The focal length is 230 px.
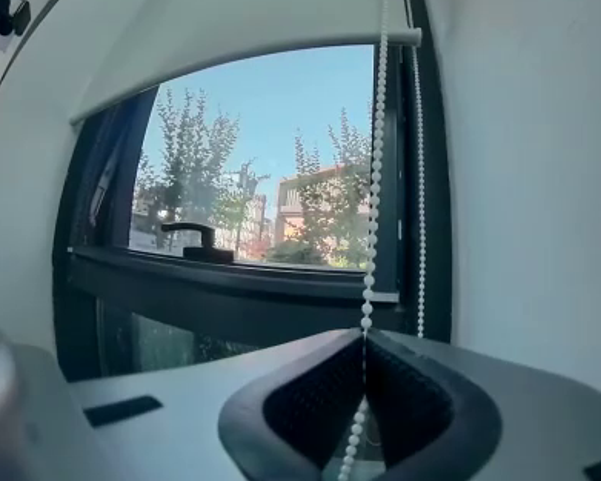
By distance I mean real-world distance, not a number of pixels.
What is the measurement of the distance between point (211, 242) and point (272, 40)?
1.179 feet

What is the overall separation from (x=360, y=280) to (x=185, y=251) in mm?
362

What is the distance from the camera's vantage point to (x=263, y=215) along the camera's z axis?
0.426 m

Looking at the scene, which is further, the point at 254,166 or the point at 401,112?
the point at 254,166

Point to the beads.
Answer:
[375, 168]

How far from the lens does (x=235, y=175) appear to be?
0.446 meters

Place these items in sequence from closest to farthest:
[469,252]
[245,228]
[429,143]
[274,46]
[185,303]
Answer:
[469,252] → [429,143] → [274,46] → [185,303] → [245,228]

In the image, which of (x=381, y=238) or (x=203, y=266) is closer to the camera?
(x=381, y=238)

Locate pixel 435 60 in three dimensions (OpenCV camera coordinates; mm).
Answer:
(153, -224, 203)

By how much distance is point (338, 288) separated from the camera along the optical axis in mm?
258

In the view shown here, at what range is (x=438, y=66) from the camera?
200 mm

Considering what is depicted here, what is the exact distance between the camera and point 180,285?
0.346 metres

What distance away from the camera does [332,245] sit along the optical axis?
377mm

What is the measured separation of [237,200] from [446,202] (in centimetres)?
36.5

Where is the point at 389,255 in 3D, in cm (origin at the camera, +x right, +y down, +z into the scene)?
(9.6, 1.8, 24.0)

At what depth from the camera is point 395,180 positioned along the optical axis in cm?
24.3

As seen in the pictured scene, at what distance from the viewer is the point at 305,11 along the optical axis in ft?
0.855

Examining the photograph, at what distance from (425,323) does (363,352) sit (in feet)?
0.414
